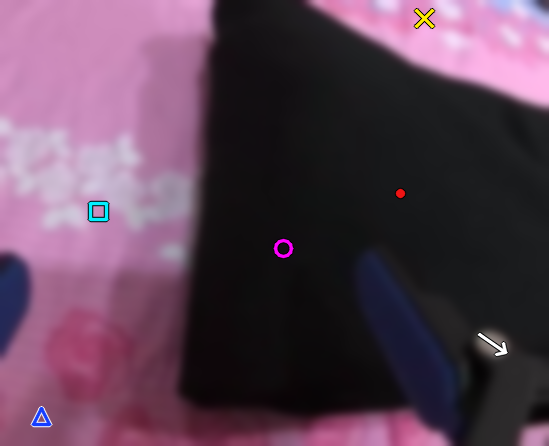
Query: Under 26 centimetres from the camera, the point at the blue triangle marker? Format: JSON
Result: {"estimate": true}
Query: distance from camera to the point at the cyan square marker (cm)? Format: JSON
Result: {"estimate_cm": 20.2}
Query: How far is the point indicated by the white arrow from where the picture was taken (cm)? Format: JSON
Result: {"estimate_cm": 7.8}
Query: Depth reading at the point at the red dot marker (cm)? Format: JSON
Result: {"estimate_cm": 19.6}
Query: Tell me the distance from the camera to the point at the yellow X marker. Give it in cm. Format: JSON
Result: {"estimate_cm": 41.3}
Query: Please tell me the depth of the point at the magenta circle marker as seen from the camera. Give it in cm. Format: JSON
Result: {"estimate_cm": 17.7}
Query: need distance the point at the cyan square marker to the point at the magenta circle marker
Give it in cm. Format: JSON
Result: {"estimate_cm": 9.0}
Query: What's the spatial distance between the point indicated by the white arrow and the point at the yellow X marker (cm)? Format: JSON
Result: {"estimate_cm": 42.1}
